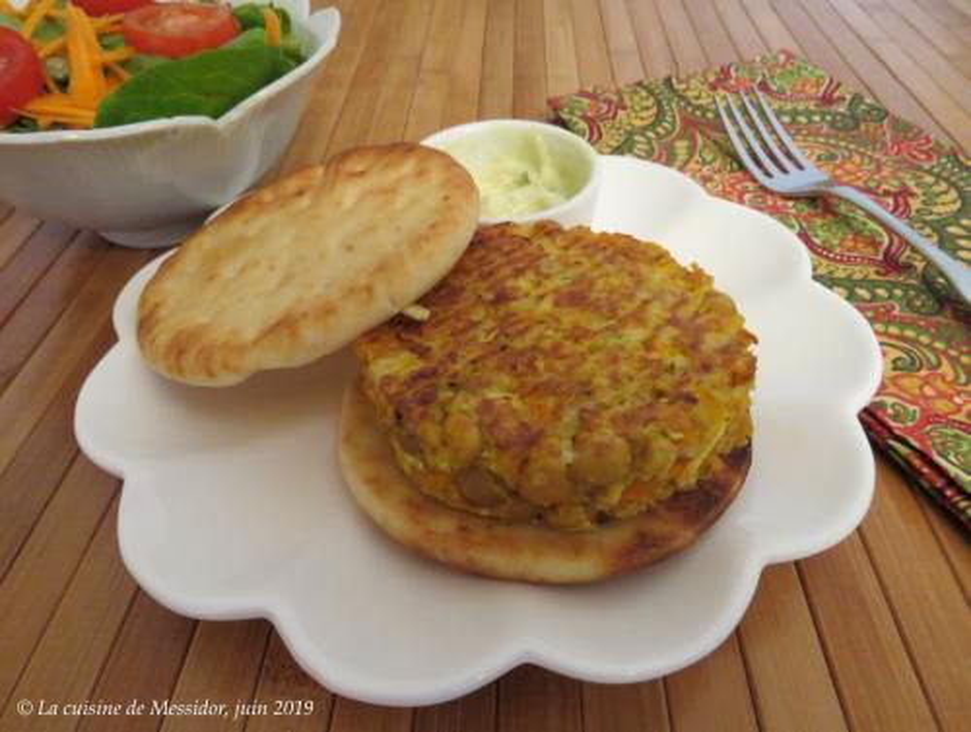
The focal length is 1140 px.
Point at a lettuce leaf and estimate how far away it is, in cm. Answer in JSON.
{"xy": [195, 84], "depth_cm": 40.1}
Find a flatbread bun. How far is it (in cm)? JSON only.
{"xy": [519, 538], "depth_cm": 28.3}
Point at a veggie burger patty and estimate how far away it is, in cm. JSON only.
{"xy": [564, 377], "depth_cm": 28.7}
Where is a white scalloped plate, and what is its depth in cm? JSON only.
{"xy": [443, 624], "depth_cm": 27.3}
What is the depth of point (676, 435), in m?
0.27
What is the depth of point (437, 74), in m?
0.55
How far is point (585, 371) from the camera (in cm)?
28.8
